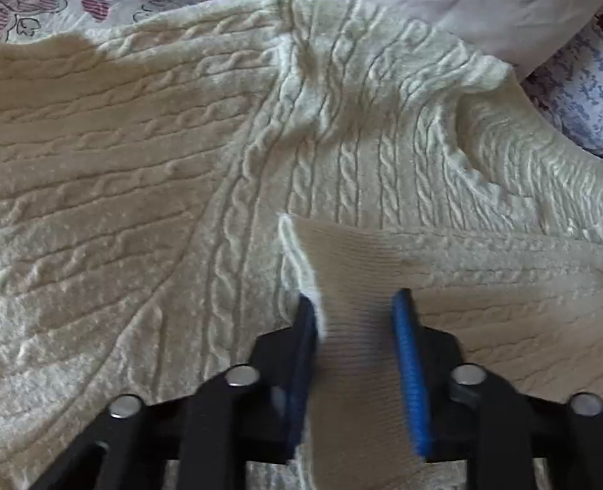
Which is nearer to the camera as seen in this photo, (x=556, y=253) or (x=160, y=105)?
(x=160, y=105)

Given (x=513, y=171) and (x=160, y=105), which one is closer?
(x=160, y=105)

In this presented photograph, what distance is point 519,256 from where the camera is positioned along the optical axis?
17.2cm

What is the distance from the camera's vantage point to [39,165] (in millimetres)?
97

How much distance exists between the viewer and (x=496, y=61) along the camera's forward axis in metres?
0.142

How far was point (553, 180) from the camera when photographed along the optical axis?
221 millimetres

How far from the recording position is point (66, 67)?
10.9 centimetres

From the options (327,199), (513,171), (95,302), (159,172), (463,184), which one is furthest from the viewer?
(513,171)

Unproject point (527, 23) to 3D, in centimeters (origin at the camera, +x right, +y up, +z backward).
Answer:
(9.8, 9.8, -13.1)

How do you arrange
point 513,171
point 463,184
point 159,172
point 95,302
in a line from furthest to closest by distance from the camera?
point 513,171
point 463,184
point 159,172
point 95,302

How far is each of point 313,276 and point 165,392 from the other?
5.8 cm

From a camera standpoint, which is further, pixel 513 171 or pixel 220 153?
pixel 513 171

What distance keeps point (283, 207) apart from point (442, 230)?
2.81 inches

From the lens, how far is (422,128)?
0.176m

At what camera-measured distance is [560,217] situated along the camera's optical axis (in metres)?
0.207

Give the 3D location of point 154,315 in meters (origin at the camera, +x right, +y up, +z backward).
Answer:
(-0.043, -0.021, -0.108)

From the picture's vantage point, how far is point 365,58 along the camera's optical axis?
0.148m

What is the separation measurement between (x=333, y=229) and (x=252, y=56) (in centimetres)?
7.4

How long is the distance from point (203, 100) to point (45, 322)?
0.094m

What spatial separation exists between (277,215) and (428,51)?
0.302ft

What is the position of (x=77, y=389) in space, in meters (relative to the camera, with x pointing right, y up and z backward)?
(-0.063, -0.041, -0.091)

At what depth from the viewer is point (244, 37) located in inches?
5.38

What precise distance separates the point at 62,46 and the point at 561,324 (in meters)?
0.249
